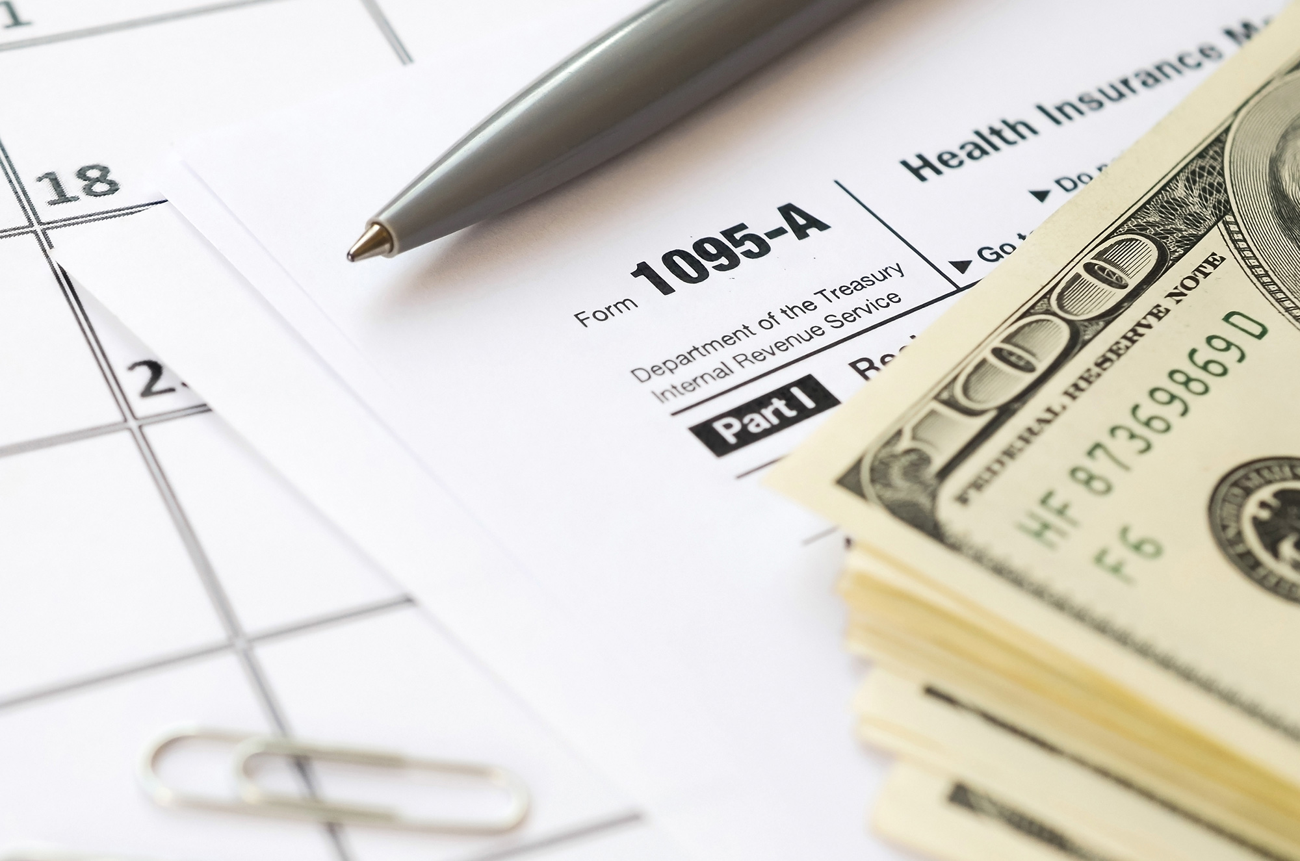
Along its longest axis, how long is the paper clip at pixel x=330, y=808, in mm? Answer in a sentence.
It measures roughly 30 millimeters.
